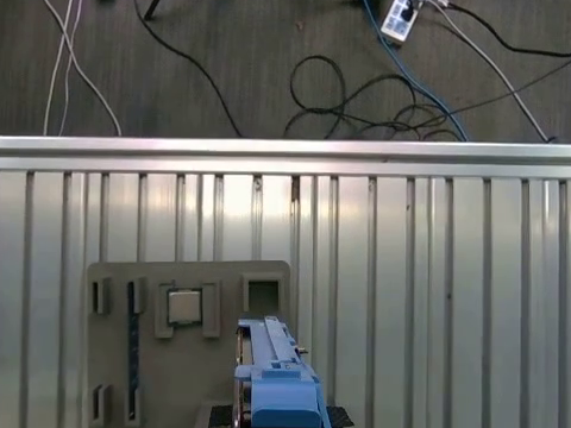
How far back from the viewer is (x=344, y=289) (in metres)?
0.493

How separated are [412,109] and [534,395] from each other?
1.028 metres

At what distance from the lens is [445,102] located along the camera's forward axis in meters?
1.410

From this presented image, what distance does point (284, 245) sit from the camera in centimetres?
49.3

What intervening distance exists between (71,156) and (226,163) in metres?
0.164

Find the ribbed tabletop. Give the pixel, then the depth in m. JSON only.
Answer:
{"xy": [462, 313], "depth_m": 0.500}

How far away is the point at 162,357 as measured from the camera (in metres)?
0.461

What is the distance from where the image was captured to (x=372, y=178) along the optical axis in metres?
0.512

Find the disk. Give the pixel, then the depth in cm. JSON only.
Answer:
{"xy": [280, 427], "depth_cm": 12.0}

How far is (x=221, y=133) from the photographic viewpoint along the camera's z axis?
134.7 cm

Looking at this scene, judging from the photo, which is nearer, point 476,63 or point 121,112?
point 121,112

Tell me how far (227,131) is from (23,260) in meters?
0.930

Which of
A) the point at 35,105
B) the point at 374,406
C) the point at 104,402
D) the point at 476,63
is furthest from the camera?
the point at 476,63

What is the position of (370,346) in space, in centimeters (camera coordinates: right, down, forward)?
(8.8, 13.8, 49.2)

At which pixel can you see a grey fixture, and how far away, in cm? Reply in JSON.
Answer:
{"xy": [118, 360], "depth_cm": 45.8}

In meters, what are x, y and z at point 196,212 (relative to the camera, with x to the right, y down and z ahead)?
(-0.093, -0.002, 0.490)

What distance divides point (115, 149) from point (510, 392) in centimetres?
48.2

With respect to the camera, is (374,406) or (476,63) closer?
(374,406)

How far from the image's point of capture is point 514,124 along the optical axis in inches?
56.04

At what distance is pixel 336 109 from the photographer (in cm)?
138.0
